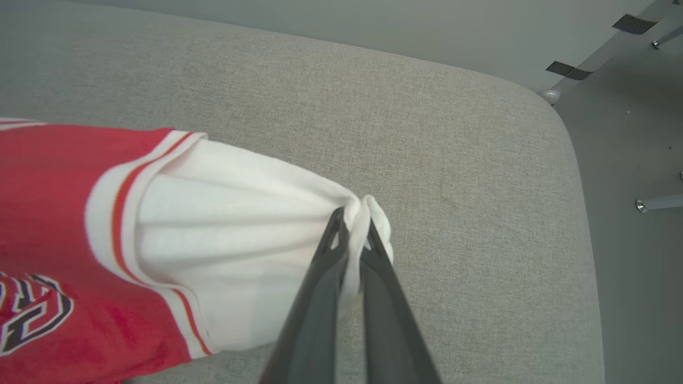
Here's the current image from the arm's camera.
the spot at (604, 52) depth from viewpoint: 14.5 in.
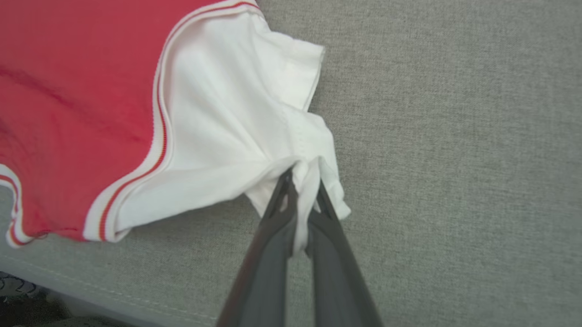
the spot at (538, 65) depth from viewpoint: 5.9 in.
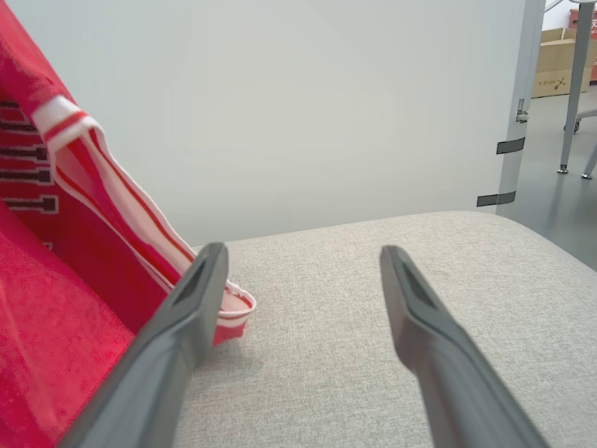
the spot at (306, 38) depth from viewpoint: 21.5 in.
